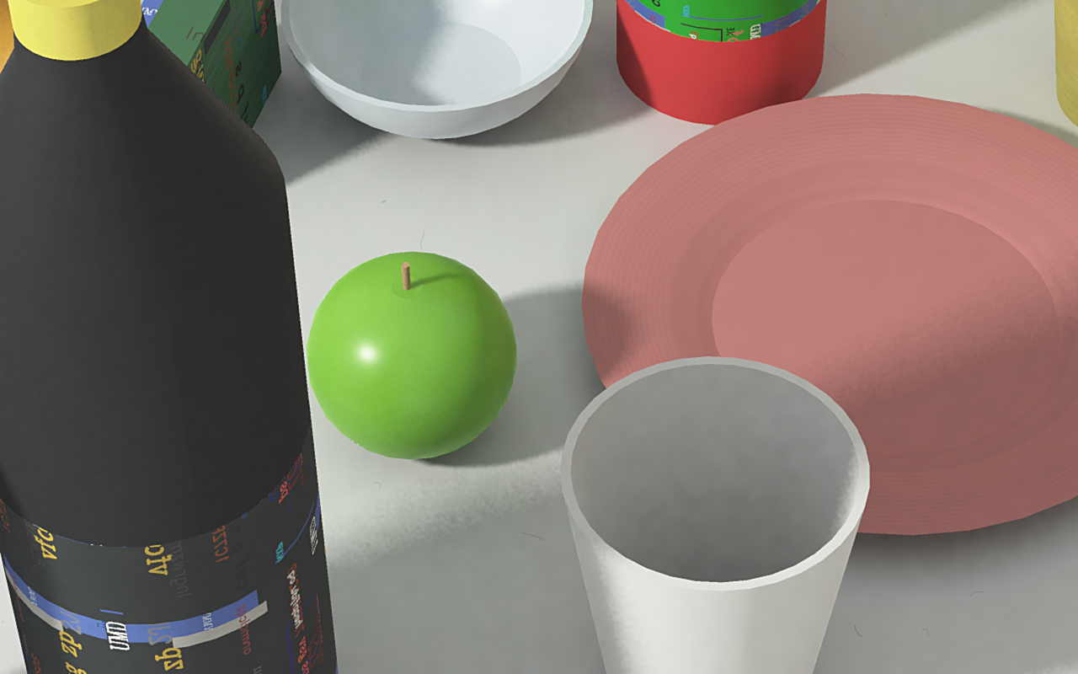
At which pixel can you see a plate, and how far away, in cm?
[871, 289], 107.9 cm

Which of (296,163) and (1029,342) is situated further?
(296,163)

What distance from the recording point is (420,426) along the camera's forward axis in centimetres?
100.0

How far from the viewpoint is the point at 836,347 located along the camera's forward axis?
1.06 m

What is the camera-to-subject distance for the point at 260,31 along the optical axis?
1132mm

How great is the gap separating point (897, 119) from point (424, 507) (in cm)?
23.3

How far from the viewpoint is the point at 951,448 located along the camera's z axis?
1.03m

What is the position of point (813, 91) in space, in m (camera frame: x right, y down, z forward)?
(0.099, -0.089, 1.154)

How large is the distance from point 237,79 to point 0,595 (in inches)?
8.53

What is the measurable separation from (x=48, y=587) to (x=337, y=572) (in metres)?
0.18

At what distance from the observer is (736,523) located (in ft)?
3.19

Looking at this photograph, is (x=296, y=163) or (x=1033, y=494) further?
(x=296, y=163)

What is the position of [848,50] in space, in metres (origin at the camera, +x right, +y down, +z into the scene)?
(0.114, -0.105, 1.168)

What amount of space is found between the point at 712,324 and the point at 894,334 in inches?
2.40

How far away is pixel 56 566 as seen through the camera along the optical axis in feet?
2.71

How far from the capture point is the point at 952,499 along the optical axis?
1004 mm

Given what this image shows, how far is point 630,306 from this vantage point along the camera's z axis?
1.06 m

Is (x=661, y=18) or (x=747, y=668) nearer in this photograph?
(x=747, y=668)
